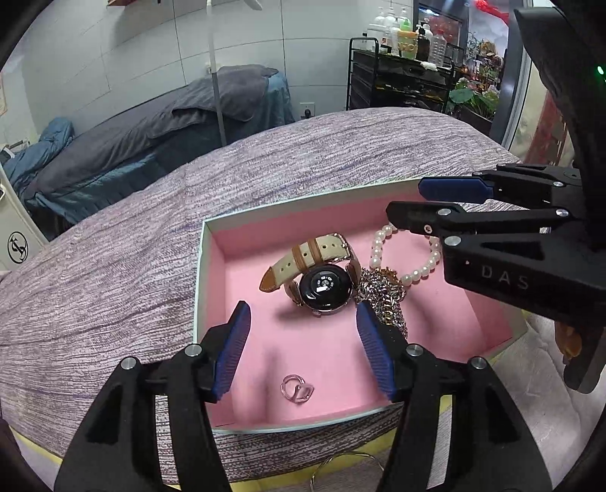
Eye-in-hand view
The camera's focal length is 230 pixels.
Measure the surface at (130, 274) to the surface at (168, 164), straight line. Approximately 0.606 metres.
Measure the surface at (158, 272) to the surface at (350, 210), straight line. Approximately 0.191 metres.
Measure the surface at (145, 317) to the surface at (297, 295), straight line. Approximately 0.143 metres.
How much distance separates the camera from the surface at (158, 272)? Around 0.199 metres.
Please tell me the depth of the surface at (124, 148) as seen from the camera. 0.586 metres or so.
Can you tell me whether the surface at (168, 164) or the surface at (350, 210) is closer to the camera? The surface at (350, 210), I think.
